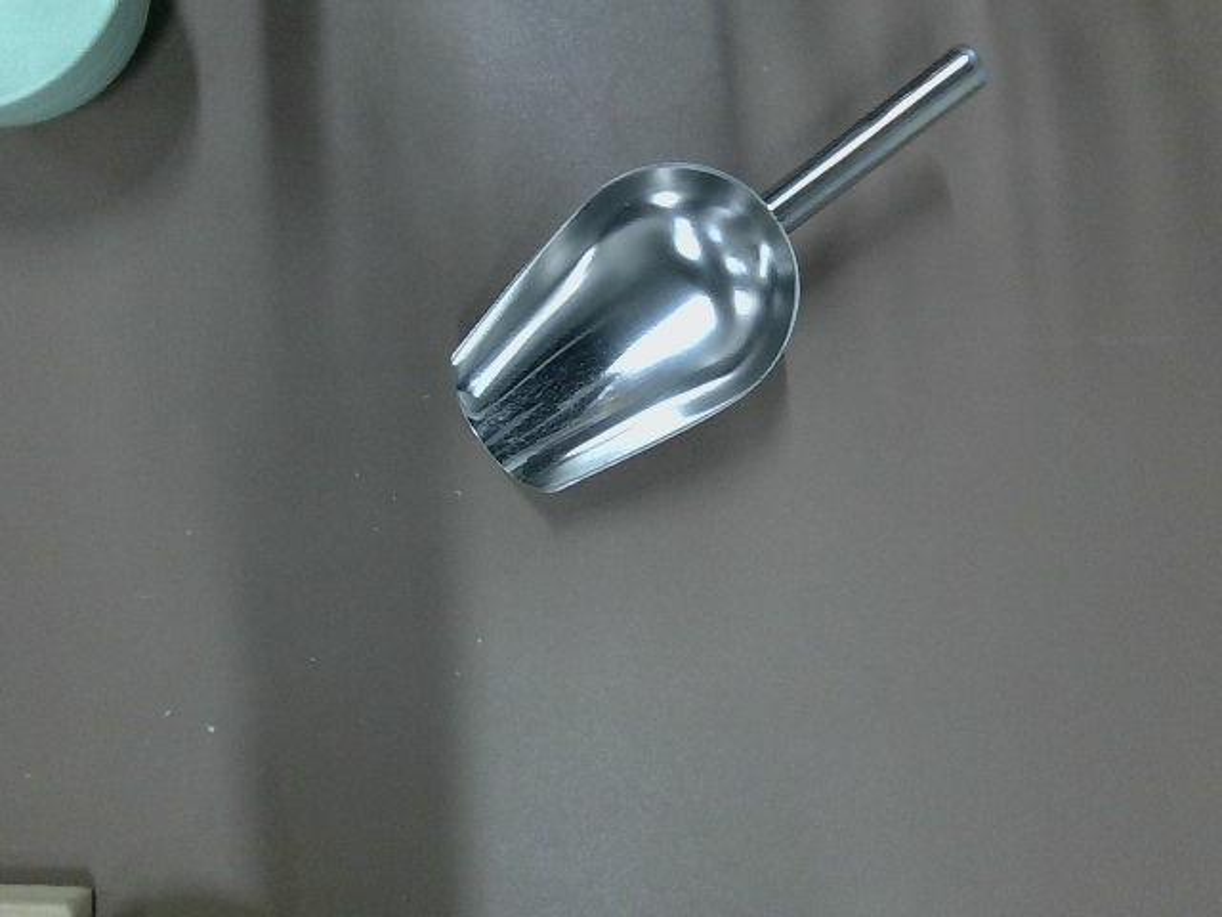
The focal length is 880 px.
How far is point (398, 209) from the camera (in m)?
0.379
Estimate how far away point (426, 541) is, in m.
0.375
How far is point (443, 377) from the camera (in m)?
0.377
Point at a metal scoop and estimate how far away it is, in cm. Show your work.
Position in the image: (655, 310)
Edge pixels: (646, 166), (795, 316)
Apparent size = √((795 - 646)² + (316 - 166)²) = 211 px
Real size ≈ 8.2 cm
Depth = focal length × real size / apparent size = 880 × 8.2 / 211 = 34.2 cm
